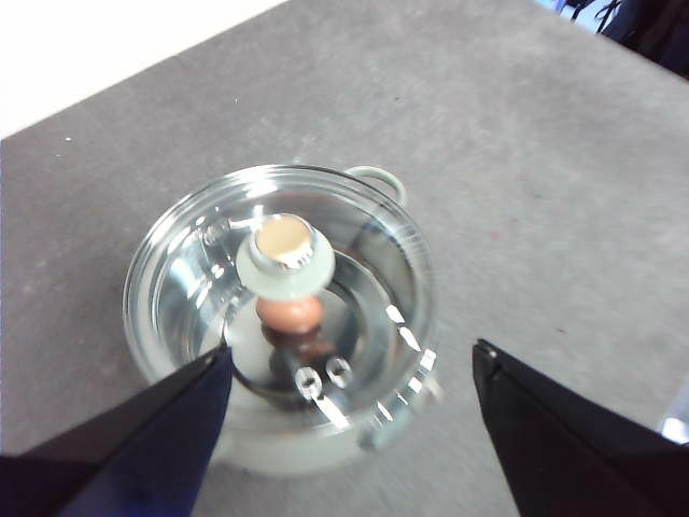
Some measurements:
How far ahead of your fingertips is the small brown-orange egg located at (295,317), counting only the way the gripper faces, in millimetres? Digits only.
257
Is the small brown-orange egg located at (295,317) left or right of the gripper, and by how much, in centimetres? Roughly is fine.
5 left
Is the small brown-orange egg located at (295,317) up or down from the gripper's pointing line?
down
